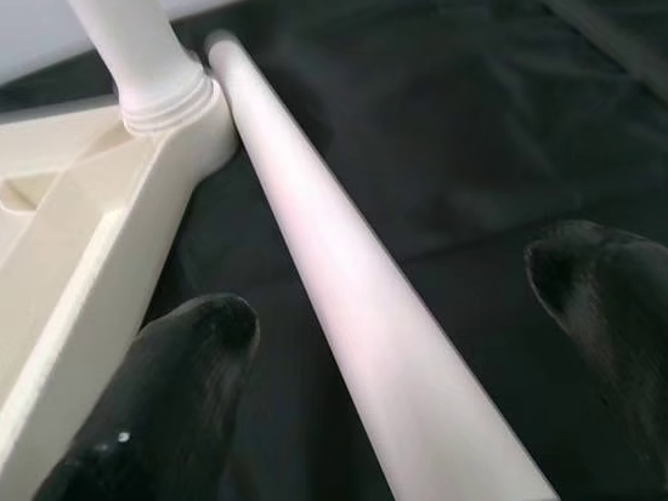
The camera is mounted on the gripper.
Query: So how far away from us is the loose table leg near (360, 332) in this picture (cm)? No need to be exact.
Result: About 15 cm.
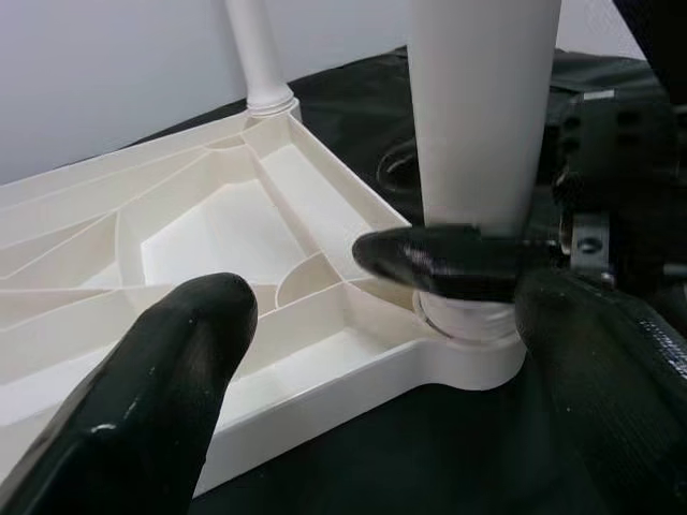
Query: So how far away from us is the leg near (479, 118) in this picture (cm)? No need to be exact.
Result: About 14 cm.
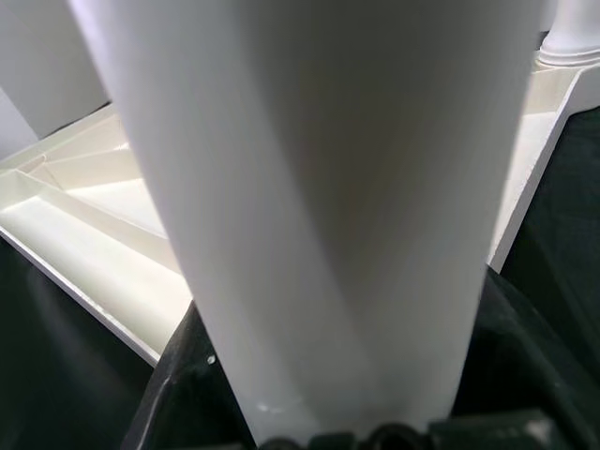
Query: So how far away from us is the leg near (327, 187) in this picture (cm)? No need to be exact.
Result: About 5 cm.
